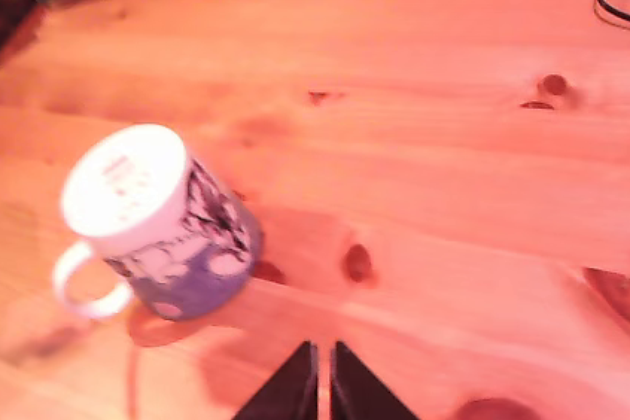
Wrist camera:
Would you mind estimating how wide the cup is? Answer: 107 millimeters
